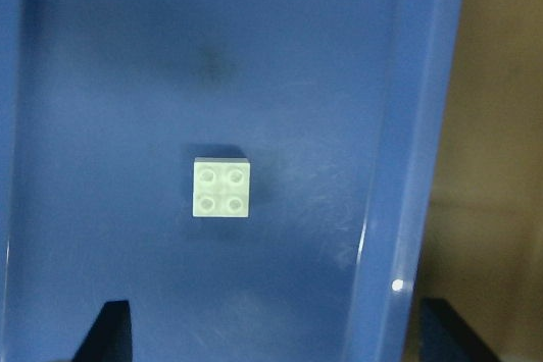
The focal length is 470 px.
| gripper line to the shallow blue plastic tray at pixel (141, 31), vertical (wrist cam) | up by 0.109 m |
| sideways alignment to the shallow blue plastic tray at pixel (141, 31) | left by 0.077 m |
